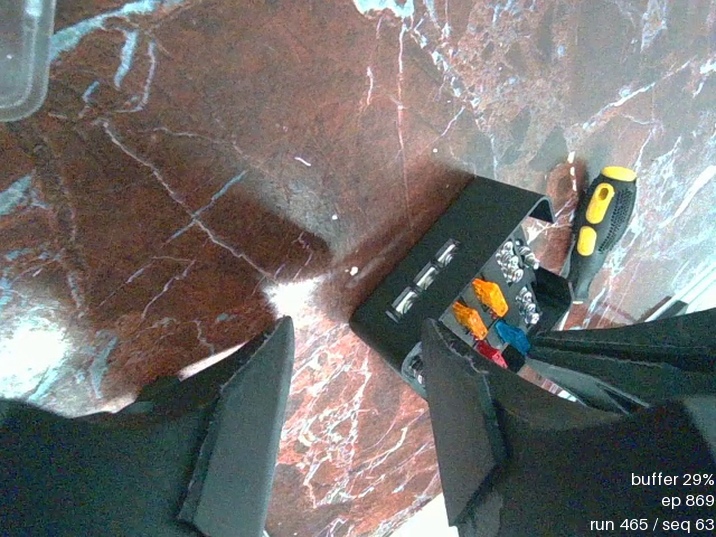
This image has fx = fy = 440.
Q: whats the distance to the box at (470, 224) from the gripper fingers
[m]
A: 0.065m
